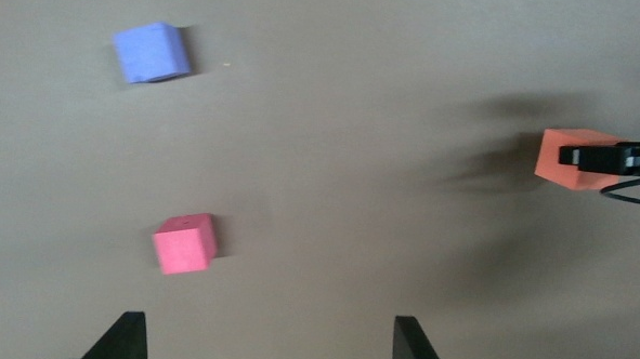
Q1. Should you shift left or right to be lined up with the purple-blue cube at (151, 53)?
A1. Left.

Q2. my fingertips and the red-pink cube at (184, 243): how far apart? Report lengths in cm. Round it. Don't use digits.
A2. Forty centimetres.

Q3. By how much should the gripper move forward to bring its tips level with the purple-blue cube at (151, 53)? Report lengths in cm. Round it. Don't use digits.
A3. Thirty-four centimetres.

